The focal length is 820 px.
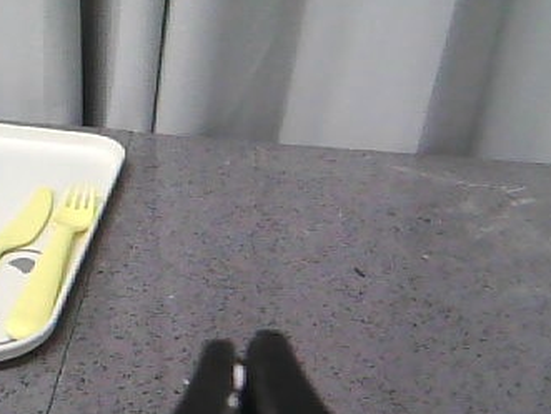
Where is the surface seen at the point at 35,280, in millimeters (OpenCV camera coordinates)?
(-136, 42, 463)

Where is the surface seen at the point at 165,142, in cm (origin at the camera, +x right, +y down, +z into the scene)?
(-9.0, -5.3, 66.9)

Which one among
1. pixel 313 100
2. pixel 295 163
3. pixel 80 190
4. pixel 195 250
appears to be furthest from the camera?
pixel 313 100

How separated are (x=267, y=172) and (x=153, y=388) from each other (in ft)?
0.86

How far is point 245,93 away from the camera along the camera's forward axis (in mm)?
706

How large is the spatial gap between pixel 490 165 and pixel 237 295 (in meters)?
0.31

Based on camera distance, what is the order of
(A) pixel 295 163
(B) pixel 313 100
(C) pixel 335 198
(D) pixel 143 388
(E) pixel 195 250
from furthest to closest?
(B) pixel 313 100
(A) pixel 295 163
(C) pixel 335 198
(E) pixel 195 250
(D) pixel 143 388

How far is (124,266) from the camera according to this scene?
0.50m

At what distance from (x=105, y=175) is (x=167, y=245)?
98 millimetres

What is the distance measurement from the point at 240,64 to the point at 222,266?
9.21 inches

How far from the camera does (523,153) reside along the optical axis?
75.1 centimetres

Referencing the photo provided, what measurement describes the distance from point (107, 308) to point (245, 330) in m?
0.08

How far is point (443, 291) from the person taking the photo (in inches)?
20.62

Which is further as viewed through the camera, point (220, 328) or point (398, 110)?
point (398, 110)

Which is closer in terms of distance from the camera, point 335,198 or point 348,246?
point 348,246

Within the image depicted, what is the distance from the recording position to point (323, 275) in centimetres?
52.4

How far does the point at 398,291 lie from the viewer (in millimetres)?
518

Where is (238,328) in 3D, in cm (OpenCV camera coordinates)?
(-2.1, 6.9, 46.5)

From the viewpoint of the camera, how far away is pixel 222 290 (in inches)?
19.51

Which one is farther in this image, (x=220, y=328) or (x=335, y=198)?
(x=335, y=198)

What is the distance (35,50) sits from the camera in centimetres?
64.9

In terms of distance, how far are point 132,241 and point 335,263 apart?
0.13m

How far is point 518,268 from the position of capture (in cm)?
56.1
